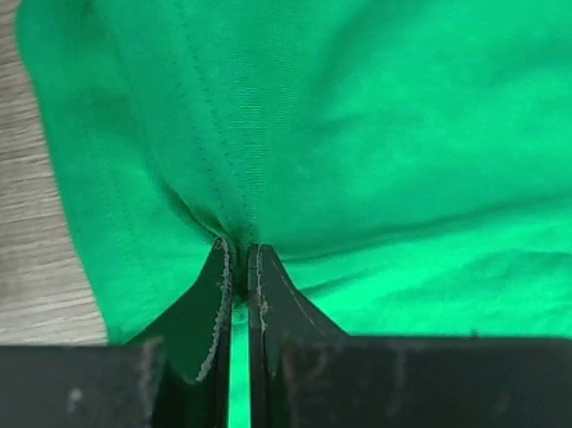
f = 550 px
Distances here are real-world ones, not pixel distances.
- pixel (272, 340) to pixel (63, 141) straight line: 14.7 cm
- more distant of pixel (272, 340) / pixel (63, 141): pixel (63, 141)
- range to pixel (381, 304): 22.7 cm
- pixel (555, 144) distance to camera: 19.7 cm
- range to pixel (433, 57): 18.2 cm
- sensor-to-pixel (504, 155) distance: 19.8 cm
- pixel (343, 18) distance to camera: 17.8 cm
